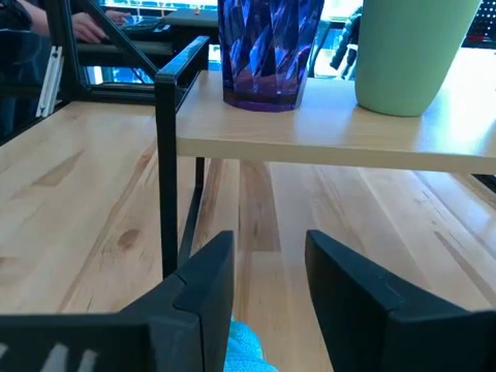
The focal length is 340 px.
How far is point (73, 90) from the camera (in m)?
0.71
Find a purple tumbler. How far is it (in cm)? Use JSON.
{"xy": [267, 26], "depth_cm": 21.5}
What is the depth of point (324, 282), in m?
0.09
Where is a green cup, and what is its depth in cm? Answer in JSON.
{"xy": [413, 30], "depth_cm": 21.8}
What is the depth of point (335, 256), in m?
0.08
